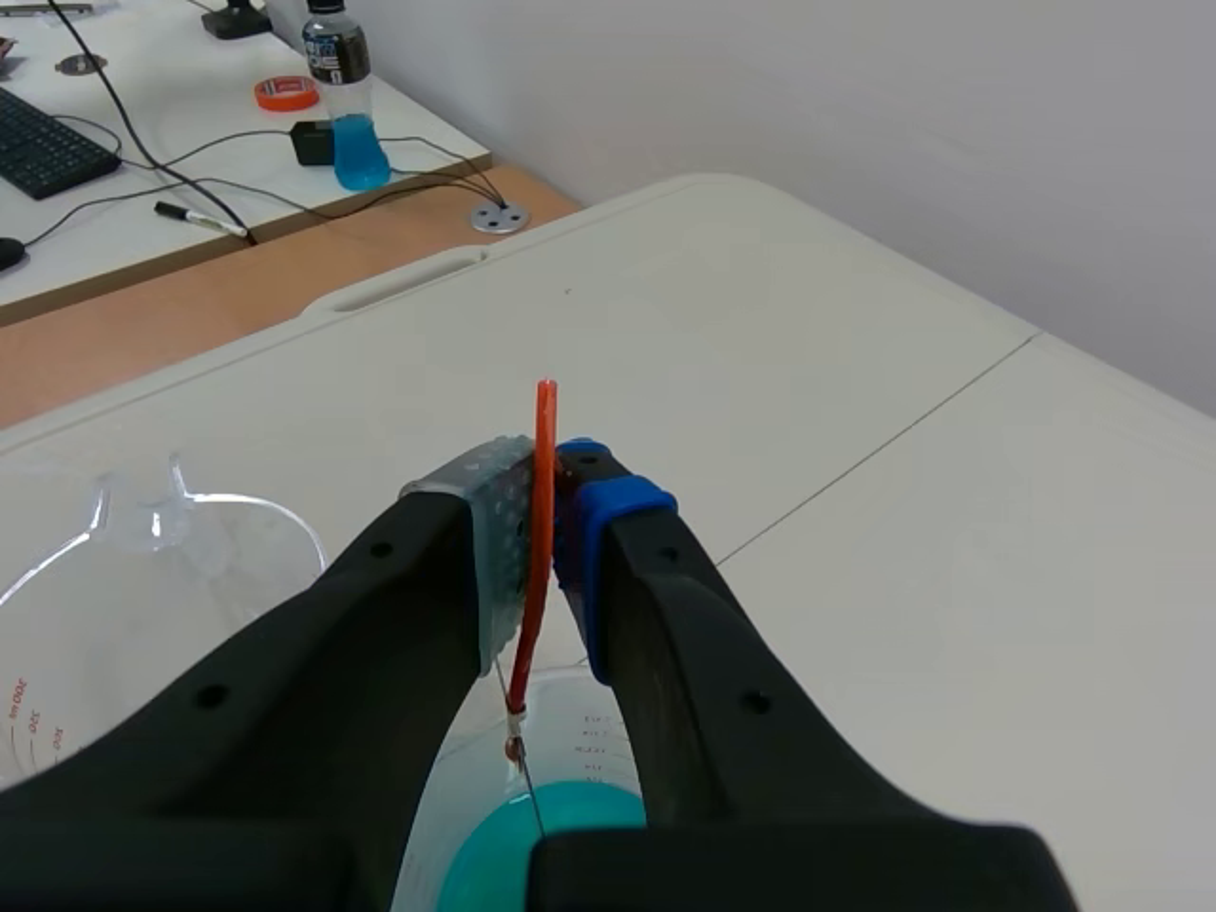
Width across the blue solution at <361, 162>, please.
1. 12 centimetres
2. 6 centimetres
2. 6 centimetres
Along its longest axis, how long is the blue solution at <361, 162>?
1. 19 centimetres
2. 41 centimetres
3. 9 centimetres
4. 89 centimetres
3. 9 centimetres
